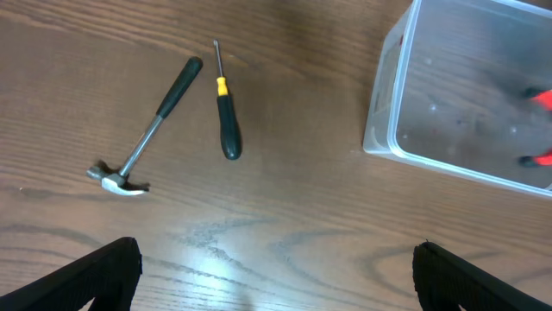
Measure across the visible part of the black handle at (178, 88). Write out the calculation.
True size ≈ 8.3 cm
Endpoints: (160, 115), (199, 58)
Apparent size = √((199 - 160)² + (115 - 58)²) = 69 px
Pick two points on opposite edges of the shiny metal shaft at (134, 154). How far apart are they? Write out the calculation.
True size ≈ 8.1 cm
Endpoints: (121, 175), (160, 117)
Apparent size = √((160 - 121)² + (175 - 117)²) = 70 px
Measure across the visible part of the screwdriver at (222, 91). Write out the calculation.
True size ≈ 15.2 cm
Endpoints: (214, 40), (234, 159)
Apparent size = √((234 - 214)² + (159 - 40)²) = 121 px
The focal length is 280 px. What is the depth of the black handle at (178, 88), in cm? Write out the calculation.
Distance from the camera = focal length × true size / apparent size = 280 × 8.3 / 69 = 33.7 cm
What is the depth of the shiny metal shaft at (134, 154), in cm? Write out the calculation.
Distance from the camera = focal length × true size / apparent size = 280 × 8.1 / 70 = 32.4 cm
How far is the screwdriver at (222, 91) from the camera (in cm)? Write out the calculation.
Distance from the camera = focal length × true size / apparent size = 280 × 15.2 / 121 = 35.2 cm
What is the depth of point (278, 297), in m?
0.336
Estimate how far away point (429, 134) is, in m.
0.368
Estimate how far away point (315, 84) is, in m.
0.358
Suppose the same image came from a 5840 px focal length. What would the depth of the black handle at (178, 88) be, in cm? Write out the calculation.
Distance from the camera = focal length × true size / apparent size = 5840 × 8.3 / 69 = 702.5 cm
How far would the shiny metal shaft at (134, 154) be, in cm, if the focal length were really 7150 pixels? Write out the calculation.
Distance from the camera = focal length × true size / apparent size = 7150 × 8.1 / 70 = 827.4 cm
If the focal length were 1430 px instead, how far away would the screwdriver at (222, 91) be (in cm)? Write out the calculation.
Distance from the camera = focal length × true size / apparent size = 1430 × 15.2 / 121 = 179.6 cm
